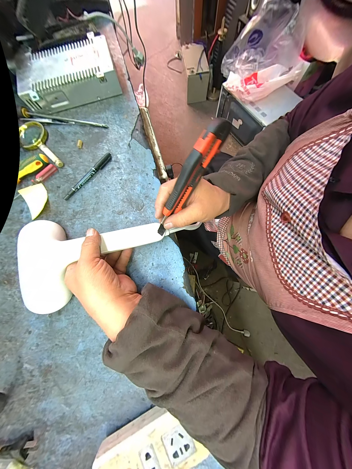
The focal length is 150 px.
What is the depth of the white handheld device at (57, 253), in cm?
26.8
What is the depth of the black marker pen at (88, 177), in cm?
32.7
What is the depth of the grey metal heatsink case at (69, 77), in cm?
36.1
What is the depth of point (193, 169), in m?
0.207
